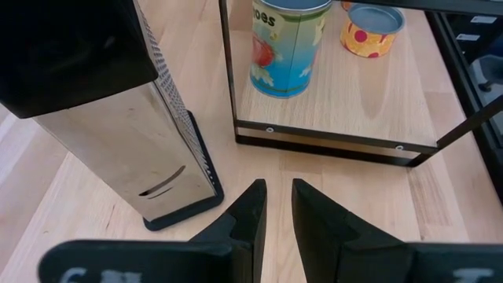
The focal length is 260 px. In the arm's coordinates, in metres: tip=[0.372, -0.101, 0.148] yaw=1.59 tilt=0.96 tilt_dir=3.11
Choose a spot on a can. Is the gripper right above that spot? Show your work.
Can: pixel (288, 20)
Going straight down, the gripper lands at: (254, 258)
Error right in the picture ≈ 0.016 m
Error up in the picture ≈ 0.136 m
Picture right, in the arm's axes = (cos(yaw), sin(yaw)) = (cos(1.59), sin(1.59)) = (-0.019, 1.000)
Picture up, in the arm's axes = (-sin(yaw), cos(yaw)) = (-1.000, -0.019)
Move = error right · picture right + error up · picture up = 0.016 · (-0.019, 1.000) + 0.136 · (-1.000, -0.019) = (-0.136, 0.013) m
Target = tip + move = (0.372, -0.101) + (-0.136, 0.013) = (0.236, -0.088) m
Length of the move = √((-0.136)² + 0.013²) = 0.137 m
Lined up (within 0.02 m)? 0.137 ≥ 0.02, so no
